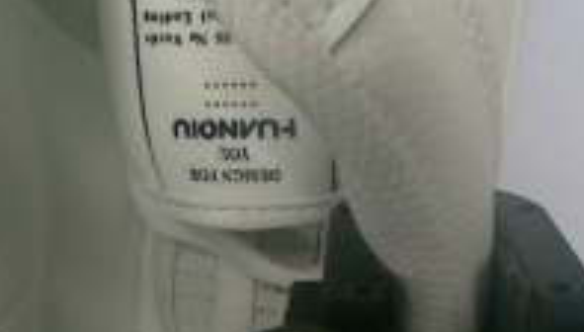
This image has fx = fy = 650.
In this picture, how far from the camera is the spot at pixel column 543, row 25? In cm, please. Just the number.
15.3

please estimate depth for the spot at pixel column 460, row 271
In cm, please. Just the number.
8.3

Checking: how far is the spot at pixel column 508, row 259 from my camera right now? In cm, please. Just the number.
8.1

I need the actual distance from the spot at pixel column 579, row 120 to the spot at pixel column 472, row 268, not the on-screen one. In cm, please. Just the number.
8.2

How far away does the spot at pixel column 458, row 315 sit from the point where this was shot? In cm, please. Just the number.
8.3

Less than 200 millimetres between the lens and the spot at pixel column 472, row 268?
Yes.

